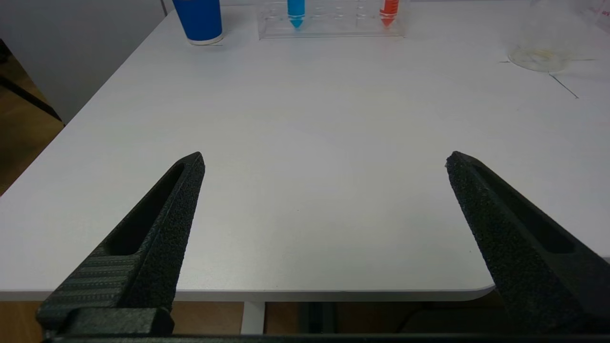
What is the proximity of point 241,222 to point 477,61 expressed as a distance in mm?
424

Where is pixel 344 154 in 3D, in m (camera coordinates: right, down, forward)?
(0.046, -0.016, 0.335)

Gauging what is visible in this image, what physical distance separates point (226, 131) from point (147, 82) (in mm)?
178

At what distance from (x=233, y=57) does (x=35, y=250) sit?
35.6 cm

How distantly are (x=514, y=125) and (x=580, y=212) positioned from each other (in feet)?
0.413

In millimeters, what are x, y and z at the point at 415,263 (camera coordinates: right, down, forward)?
(91, 75, 246)

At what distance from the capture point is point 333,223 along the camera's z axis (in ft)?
0.901

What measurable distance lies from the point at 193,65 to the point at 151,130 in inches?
6.07

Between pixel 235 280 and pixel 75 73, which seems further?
pixel 75 73

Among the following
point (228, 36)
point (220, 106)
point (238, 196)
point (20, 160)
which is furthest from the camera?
point (20, 160)

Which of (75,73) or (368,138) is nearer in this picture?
(368,138)

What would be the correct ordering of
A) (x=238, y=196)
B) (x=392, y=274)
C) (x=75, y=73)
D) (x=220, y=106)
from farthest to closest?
1. (x=75, y=73)
2. (x=220, y=106)
3. (x=238, y=196)
4. (x=392, y=274)

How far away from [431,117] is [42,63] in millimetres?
960

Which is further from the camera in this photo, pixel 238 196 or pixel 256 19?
pixel 256 19

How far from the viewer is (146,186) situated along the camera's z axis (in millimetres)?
312

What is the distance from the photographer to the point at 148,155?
13.56 inches

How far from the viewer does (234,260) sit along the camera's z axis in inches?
9.95

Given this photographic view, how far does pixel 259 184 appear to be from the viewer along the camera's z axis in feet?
1.013

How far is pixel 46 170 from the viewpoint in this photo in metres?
0.333

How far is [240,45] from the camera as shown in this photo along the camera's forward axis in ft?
1.682

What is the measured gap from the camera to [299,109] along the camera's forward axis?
39.2 centimetres

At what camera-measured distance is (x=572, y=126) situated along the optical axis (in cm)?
35.8

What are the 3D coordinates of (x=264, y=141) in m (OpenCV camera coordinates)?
(-0.043, -0.032, 0.354)
